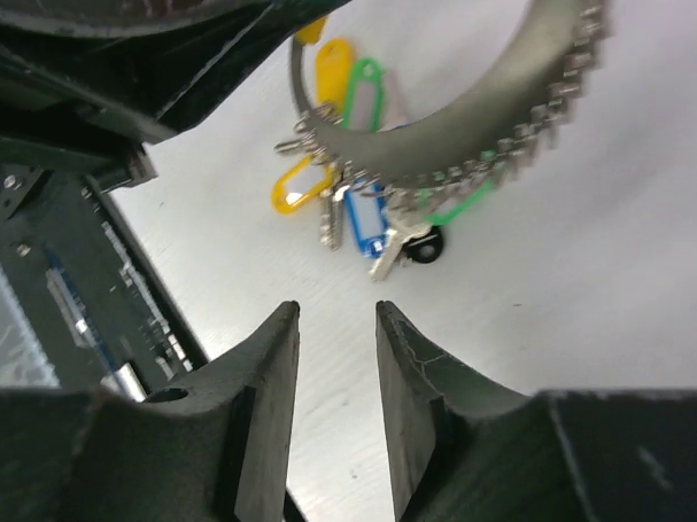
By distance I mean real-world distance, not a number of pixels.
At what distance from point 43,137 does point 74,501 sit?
0.10 metres

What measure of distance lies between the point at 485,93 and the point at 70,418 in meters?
0.13

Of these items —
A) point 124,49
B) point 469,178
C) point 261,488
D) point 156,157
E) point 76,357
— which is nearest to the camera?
point 261,488

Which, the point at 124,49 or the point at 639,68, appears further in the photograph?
the point at 639,68

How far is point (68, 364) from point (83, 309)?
0.04 meters

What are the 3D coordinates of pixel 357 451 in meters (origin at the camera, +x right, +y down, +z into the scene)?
(0.005, 0.105, 0.248)

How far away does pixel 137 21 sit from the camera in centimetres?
8.6

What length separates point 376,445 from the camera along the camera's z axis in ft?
0.80

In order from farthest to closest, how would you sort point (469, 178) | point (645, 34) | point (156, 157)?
point (156, 157) > point (645, 34) > point (469, 178)

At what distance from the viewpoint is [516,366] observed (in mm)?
215

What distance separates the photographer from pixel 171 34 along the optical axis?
0.12 m

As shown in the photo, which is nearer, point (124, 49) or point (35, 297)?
point (124, 49)

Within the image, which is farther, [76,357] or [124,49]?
[76,357]

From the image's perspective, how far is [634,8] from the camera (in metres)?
0.19

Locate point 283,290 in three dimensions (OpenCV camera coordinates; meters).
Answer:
(-0.038, 0.018, 0.264)

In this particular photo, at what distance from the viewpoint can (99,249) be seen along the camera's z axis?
12.59 inches

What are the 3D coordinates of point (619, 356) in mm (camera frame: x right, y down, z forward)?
(120, 42, 198)

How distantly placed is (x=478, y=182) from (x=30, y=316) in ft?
1.19

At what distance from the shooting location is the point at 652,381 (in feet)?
0.64

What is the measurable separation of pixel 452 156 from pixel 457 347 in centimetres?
11.4

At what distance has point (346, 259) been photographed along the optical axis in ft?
0.81

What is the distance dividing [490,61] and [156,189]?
0.727 ft

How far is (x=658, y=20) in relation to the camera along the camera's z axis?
0.624 feet
